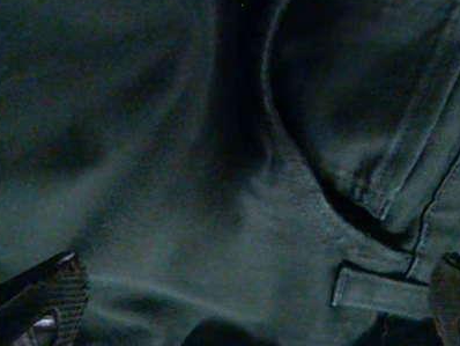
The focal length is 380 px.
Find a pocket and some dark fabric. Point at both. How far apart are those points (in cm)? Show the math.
Pocket: pixel (379, 31), depth ~ 12.6 cm
Dark fabric: pixel (235, 110), depth ~ 14.5 cm
Gap across the image ~ 5.6 cm
Depth gap = 14.5 - 12.6 = 1.9 cm
Distance = sqrt(gap across the image**2 + depth gap**2) = sqrt(5.6**2 + 1.9**2) = 5.9 cm
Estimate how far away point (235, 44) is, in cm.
14.2
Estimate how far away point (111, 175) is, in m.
0.157
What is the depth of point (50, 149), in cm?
16.0
